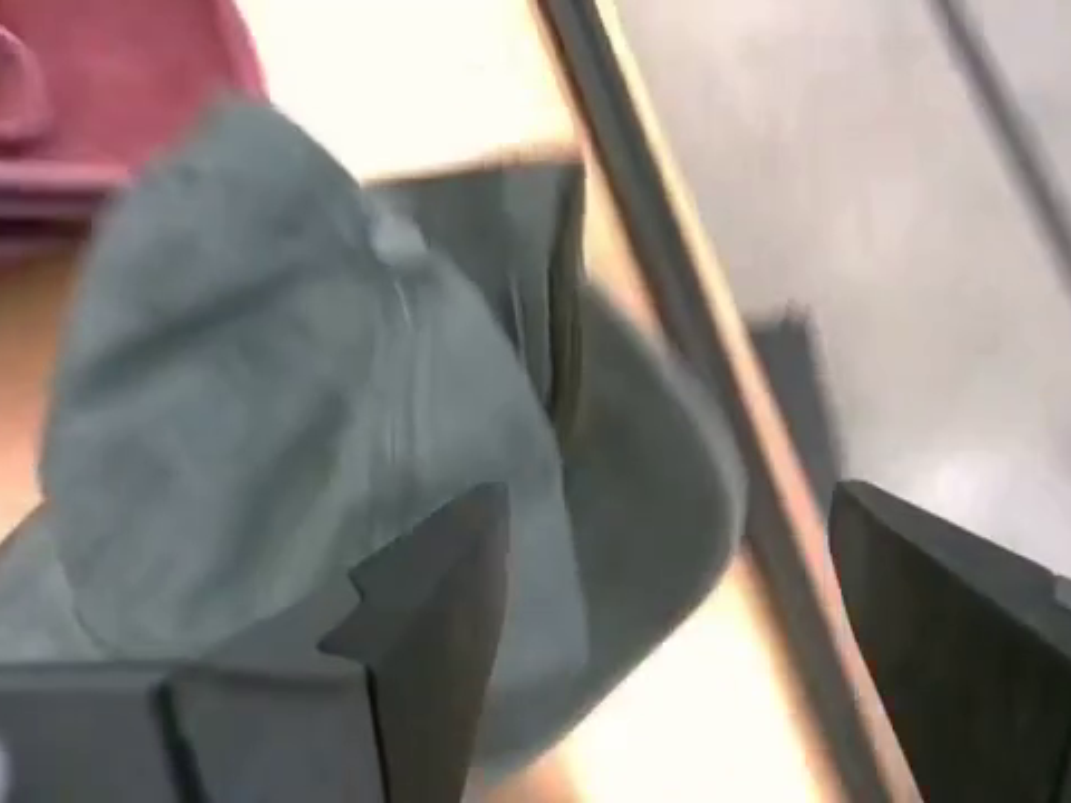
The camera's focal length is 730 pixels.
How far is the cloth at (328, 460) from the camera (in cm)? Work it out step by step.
True span: about 22.6 cm
Opposite edges: (56, 375), (712, 581)
Span in the image = sqrt((712 - 56)^2 + (581 - 375)^2) = 688 px
Distance = focal length * true span / span in the image = 730 * 22.6 / 688 = 24.0 cm
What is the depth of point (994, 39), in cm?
170.7
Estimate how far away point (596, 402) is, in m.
0.284
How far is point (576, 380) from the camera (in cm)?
28.2
